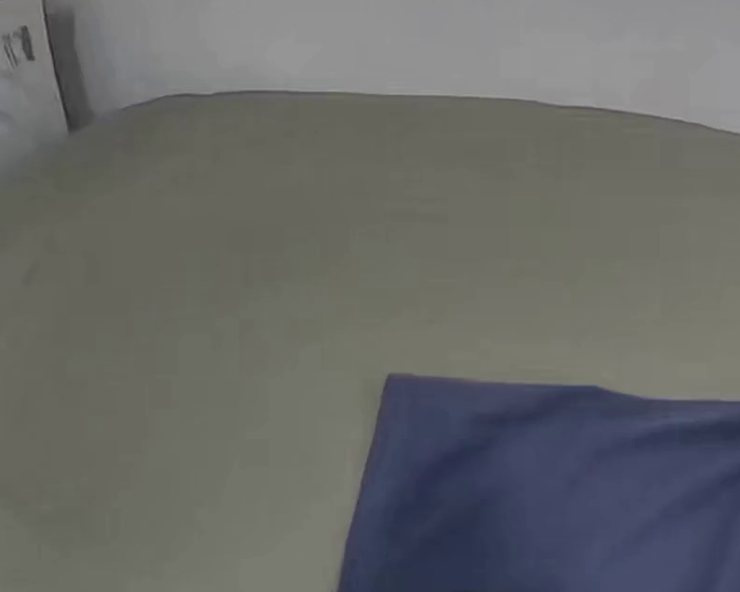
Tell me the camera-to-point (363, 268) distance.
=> 41.2 centimetres.
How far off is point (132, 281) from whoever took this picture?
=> 43.7 centimetres.
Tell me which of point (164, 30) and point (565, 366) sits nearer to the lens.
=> Point (565, 366).
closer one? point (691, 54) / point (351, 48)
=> Point (691, 54).
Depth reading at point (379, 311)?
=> 36.3 centimetres.
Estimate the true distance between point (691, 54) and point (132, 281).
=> 94.0 centimetres.
